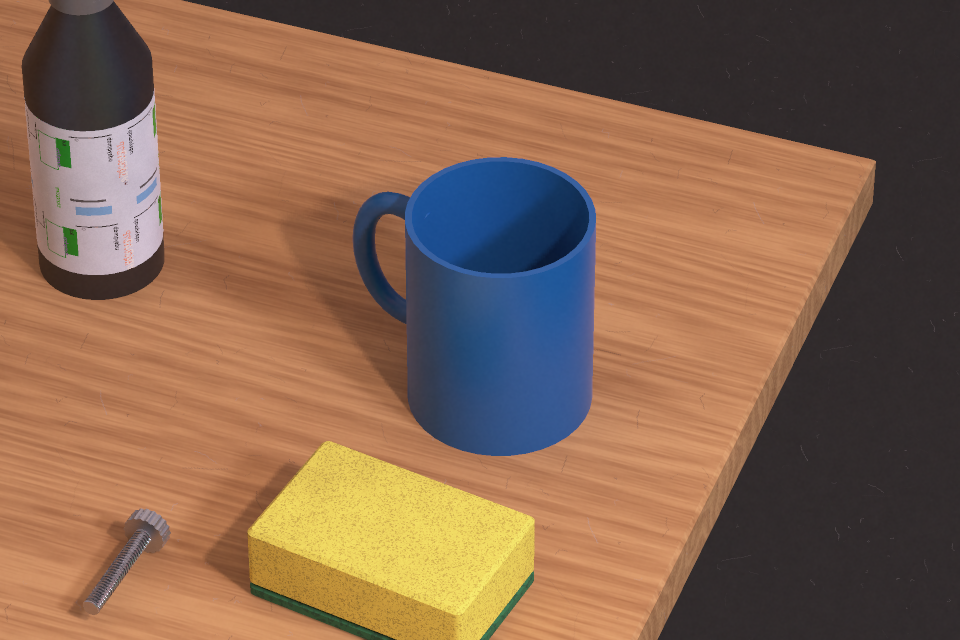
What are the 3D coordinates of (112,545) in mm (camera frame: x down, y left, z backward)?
(97, 158, -1814)

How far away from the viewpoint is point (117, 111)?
1.87m

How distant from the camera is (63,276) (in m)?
1.93

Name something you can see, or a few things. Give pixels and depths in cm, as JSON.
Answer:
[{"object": "mug", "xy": [491, 328], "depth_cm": 180.9}, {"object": "bolt", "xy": [140, 539], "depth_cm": 179.8}]

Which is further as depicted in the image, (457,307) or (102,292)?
(102,292)

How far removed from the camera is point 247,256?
1.96m

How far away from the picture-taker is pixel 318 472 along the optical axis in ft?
5.88

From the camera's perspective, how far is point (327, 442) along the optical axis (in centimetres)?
180.8

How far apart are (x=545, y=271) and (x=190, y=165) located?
0.28 meters

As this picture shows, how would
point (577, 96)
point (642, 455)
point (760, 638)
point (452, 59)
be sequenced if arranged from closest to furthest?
point (642, 455), point (577, 96), point (760, 638), point (452, 59)

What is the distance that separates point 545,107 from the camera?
80.59 inches

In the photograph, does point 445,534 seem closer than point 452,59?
Yes

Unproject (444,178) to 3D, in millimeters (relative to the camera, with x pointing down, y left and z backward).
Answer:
(-62, 16, -1846)

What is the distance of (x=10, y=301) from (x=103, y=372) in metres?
0.07

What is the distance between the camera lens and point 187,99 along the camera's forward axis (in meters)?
2.05

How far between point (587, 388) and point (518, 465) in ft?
0.16

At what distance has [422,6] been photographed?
3299 mm
